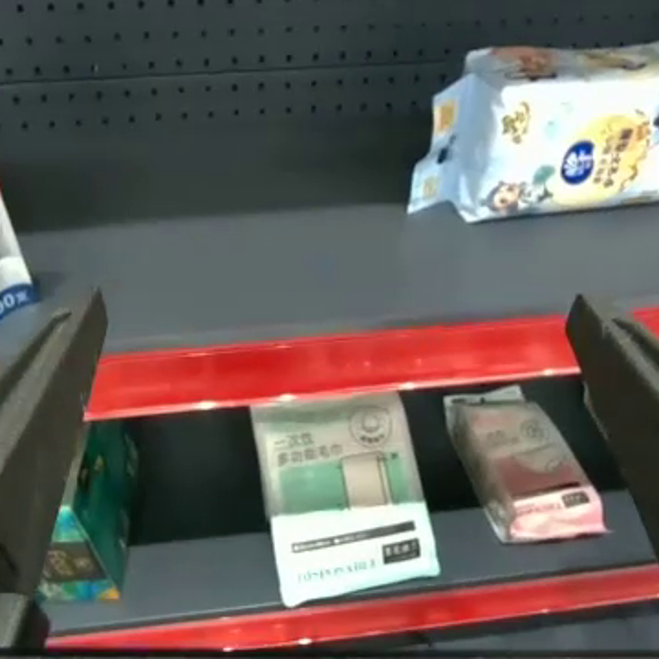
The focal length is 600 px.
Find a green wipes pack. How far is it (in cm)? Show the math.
Location: (343, 487)
Opposite edges: (268, 507), (420, 482)
Apparent span = √((420 − 268)² + (507 − 482)²) = 154 px
True span ≈ 17.2 cm
Depth = focal length × true span ÷ apparent span = 600 × 17.2 ÷ 154 = 67.0 cm
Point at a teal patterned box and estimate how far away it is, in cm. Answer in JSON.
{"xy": [83, 577], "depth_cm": 62.7}
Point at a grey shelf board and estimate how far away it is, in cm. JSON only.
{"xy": [196, 579], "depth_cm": 67.5}
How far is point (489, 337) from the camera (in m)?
0.368
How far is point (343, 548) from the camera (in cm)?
64.2
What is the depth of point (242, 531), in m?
0.720
